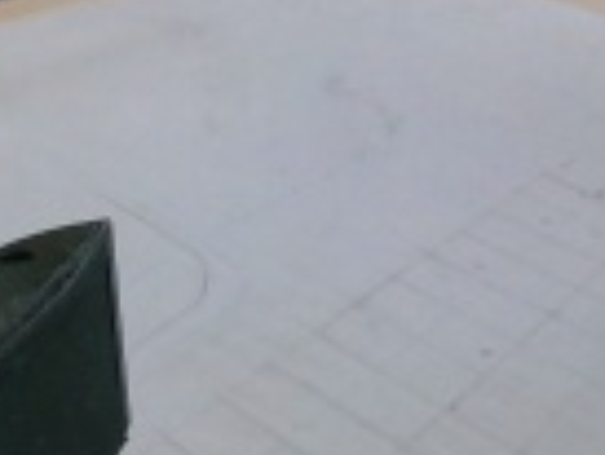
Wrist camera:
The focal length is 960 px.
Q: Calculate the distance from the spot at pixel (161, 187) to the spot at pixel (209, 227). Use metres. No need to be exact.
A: 0.03 meters
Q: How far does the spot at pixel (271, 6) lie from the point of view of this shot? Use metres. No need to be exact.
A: 0.52 meters
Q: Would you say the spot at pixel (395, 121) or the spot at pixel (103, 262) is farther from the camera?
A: the spot at pixel (395, 121)
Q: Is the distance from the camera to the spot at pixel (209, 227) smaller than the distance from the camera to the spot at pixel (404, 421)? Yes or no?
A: no
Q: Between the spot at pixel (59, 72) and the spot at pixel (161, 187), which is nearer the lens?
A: the spot at pixel (161, 187)
